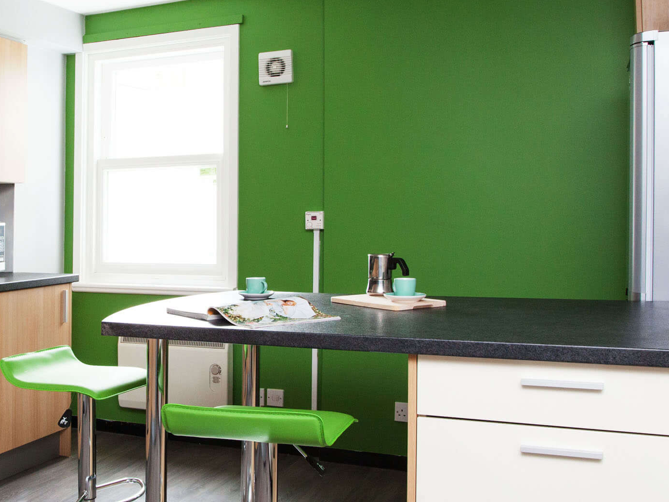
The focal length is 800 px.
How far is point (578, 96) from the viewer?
3.89 metres

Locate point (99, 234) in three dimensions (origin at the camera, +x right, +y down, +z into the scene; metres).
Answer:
(-1.45, -0.10, 4.73)

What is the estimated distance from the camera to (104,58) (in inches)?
185

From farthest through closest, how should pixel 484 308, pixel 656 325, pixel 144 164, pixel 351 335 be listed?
pixel 144 164, pixel 484 308, pixel 656 325, pixel 351 335

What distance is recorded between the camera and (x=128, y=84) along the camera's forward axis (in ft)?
15.5

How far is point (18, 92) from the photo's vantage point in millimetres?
4085

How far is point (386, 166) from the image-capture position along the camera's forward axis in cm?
415

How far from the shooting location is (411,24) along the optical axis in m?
4.10

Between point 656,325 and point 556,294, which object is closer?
point 656,325

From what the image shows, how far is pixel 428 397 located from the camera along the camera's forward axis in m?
1.90

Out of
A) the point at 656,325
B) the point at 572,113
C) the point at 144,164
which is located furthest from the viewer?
the point at 144,164

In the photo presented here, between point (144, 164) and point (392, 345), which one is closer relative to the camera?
point (392, 345)

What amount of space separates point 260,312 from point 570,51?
240 centimetres

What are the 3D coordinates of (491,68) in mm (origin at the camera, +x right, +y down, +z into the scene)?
(697, -850, 3992)

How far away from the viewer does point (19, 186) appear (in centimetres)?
424

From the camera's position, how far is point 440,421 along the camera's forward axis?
1.89 meters

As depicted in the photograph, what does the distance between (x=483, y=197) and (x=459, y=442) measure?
227 centimetres

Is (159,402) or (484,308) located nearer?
(159,402)

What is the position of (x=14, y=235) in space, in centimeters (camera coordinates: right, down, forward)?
(-179, -9, 421)

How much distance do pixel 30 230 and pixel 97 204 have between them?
1.63 feet

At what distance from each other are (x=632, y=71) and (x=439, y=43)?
101cm

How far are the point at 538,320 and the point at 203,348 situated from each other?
7.86ft

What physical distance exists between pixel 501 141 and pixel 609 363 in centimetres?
233
